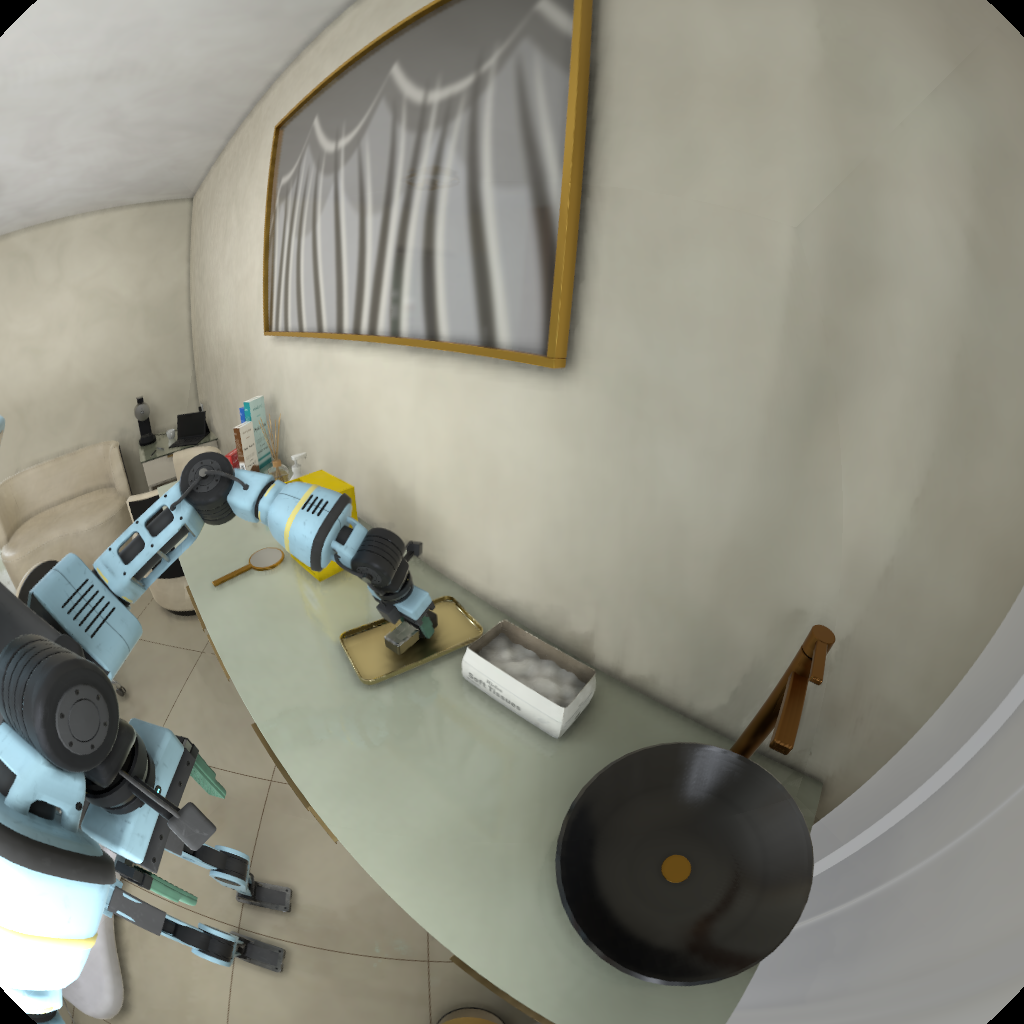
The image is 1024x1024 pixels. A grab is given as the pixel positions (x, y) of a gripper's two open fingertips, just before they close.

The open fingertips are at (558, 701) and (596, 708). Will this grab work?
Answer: Yes

